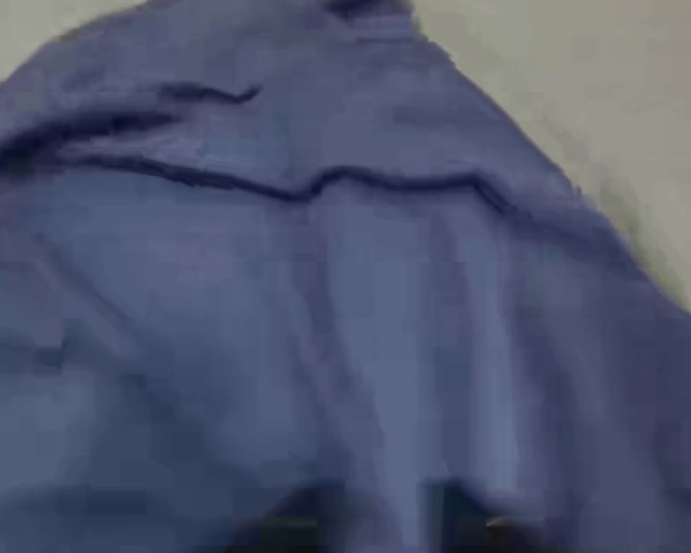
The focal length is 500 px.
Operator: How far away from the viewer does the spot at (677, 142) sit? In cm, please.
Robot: About 22.1 centimeters from the camera.
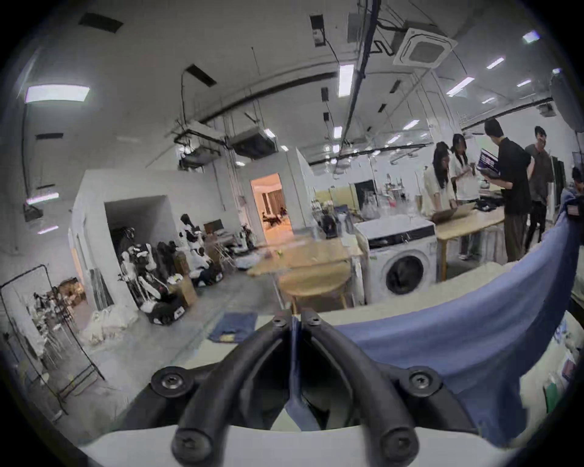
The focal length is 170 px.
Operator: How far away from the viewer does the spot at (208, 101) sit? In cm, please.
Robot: About 392.9 centimeters from the camera.
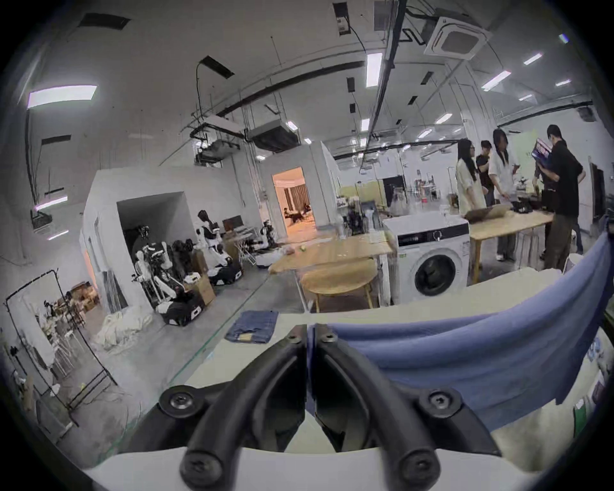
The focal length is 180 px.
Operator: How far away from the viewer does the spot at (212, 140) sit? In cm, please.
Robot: About 428.9 centimeters from the camera.
